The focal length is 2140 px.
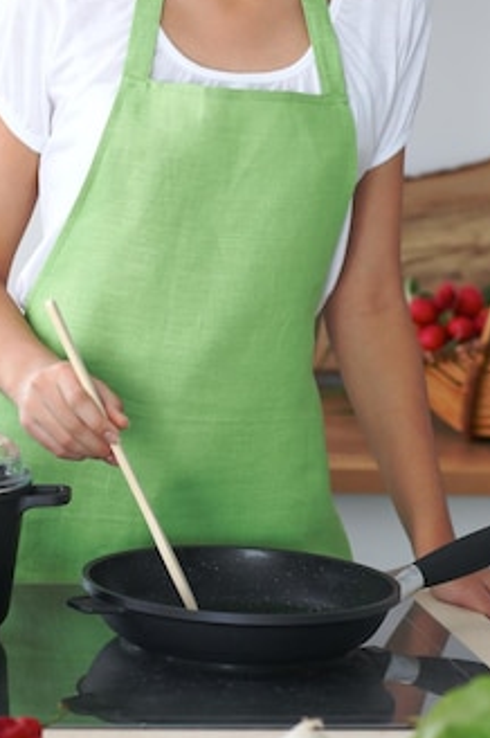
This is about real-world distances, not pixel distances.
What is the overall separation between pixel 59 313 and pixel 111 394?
153 millimetres

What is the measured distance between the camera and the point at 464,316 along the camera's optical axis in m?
3.16

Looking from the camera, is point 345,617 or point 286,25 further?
point 286,25

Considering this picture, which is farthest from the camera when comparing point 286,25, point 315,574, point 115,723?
point 286,25

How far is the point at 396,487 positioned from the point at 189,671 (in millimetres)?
545

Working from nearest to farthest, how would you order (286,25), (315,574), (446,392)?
1. (315,574)
2. (286,25)
3. (446,392)

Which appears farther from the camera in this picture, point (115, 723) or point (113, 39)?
point (113, 39)

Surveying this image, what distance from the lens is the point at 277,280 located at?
2015 mm

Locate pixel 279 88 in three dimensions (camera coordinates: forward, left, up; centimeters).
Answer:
(204, -3, 27)

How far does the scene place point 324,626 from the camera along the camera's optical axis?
1562mm

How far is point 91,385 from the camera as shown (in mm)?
1770

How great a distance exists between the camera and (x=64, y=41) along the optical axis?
2.04 m

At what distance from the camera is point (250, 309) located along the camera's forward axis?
2.01m

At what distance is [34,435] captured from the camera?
1.81 meters

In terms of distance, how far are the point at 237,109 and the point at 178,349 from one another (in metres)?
0.23

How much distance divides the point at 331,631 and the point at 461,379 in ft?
5.08

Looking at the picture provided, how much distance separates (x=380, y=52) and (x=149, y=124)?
252 millimetres

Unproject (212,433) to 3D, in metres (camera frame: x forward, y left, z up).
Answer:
(2.02, 0.03, -0.06)

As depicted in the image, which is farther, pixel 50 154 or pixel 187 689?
pixel 50 154

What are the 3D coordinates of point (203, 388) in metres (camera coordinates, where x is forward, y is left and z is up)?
(2.01, 0.04, -0.02)

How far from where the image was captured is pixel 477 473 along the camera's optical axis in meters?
2.96

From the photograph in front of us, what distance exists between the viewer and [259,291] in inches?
79.1

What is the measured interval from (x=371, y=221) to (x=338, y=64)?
167 mm
